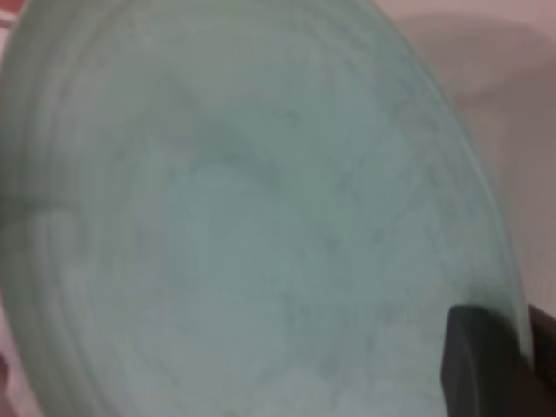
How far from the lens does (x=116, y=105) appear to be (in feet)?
0.668

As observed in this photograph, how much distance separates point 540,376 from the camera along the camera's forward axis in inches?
4.36

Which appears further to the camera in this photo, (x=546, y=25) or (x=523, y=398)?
(x=546, y=25)

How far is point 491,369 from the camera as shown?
3.78 inches

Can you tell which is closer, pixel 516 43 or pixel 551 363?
pixel 551 363

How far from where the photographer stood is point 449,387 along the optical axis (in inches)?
4.38

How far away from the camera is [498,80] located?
20.1 cm

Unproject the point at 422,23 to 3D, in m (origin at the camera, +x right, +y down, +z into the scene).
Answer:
(0.059, -0.076, 0.224)

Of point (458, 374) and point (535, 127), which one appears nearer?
point (458, 374)

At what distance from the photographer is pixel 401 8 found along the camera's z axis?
0.231 metres

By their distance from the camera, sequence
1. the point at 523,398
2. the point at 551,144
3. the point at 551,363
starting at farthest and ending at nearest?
the point at 551,144 > the point at 551,363 > the point at 523,398

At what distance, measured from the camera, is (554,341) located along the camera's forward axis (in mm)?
108

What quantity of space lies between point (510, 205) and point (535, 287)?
30mm

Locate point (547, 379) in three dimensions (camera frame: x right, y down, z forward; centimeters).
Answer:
(5.4, 3.4, 10.9)

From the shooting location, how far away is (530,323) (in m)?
0.115

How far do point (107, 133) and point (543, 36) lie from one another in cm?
16.2

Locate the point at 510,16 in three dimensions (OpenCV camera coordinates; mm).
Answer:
(84, -70, 199)

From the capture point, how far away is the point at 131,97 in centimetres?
20.0

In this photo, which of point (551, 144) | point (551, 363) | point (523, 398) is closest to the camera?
point (523, 398)

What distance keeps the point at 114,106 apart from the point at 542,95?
0.504ft

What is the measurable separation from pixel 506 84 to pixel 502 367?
0.436 feet

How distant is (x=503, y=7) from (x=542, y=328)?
0.442 feet

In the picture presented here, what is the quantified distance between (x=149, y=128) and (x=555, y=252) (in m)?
0.149
